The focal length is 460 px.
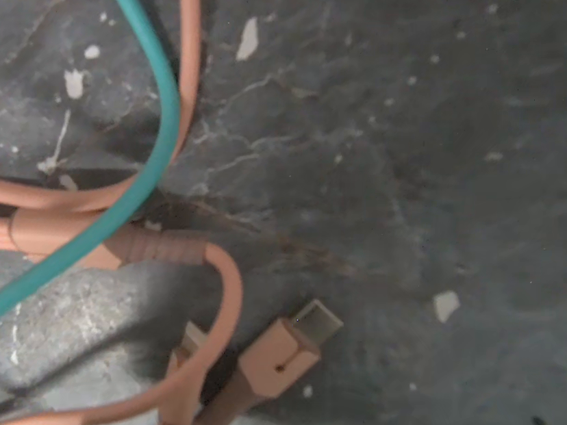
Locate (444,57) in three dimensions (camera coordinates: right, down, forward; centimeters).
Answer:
(2.7, -2.6, 9.2)

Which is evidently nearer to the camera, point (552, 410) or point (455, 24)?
point (455, 24)

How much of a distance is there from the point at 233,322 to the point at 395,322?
3.3 centimetres

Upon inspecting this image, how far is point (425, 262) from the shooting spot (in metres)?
0.103

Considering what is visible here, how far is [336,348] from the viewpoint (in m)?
0.107

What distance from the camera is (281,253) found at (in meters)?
0.101

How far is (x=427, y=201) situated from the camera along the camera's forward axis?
9.9 cm

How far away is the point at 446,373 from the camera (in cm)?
11.0

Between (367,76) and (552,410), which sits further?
(552,410)

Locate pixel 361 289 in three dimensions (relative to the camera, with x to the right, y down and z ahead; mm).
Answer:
(14, 14, 104)

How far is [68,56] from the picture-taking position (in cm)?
8.6

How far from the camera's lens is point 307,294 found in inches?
4.08

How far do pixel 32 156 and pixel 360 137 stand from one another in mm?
69

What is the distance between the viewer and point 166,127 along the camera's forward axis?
85 mm

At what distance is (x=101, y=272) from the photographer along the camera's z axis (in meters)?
0.100

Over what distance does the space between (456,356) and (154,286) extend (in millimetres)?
63

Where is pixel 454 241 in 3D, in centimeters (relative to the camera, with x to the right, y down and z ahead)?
(3.0, 0.5, 10.2)

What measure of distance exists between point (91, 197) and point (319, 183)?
0.047 m

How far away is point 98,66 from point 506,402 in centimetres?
10.4

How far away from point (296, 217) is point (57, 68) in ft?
0.190
